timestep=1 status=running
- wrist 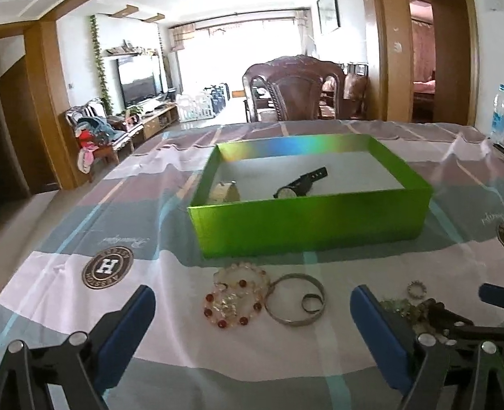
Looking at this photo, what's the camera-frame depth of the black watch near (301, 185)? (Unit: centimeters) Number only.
36.1
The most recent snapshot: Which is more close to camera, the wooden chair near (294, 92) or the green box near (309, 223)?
green box
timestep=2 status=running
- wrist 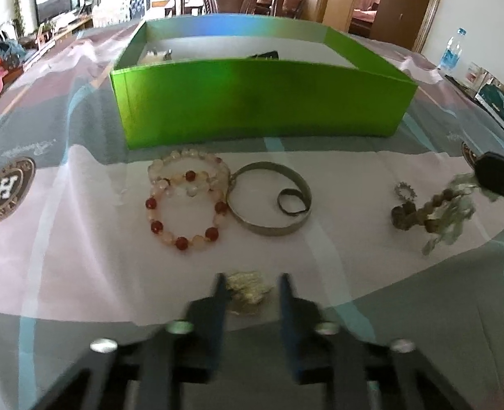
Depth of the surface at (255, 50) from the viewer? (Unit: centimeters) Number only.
31.4
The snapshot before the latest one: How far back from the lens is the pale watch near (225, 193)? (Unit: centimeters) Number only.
30.3
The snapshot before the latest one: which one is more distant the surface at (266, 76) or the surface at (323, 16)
surface at (323, 16)
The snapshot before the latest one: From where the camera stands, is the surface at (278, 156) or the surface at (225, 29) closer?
surface at (278, 156)
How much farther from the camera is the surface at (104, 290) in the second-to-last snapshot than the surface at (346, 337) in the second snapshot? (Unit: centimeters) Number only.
18.8
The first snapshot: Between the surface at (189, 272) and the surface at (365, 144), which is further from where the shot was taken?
surface at (365, 144)
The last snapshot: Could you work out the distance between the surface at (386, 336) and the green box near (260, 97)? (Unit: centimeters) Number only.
18.7
